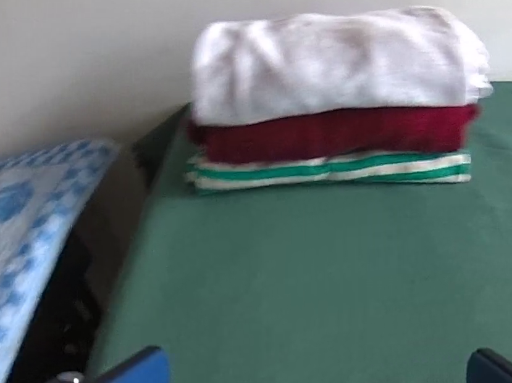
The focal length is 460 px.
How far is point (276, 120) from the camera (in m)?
0.396
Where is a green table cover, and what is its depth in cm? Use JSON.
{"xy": [316, 321], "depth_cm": 33.3}
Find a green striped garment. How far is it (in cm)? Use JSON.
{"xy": [371, 165], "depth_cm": 42.6}
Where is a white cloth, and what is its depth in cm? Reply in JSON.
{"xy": [254, 71], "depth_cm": 37.1}
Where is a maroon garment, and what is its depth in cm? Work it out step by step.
Pixel: (419, 129)
Edges: (194, 141), (465, 127)
Size in the image = √((465 − 194)² + (141 − 127)²) = 271 px
Real size ≈ 25.6 cm
Depth = focal length × real size ÷ size in the image = 460 × 25.6 ÷ 271 = 43.5 cm
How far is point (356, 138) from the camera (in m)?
0.403
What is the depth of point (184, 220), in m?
0.424
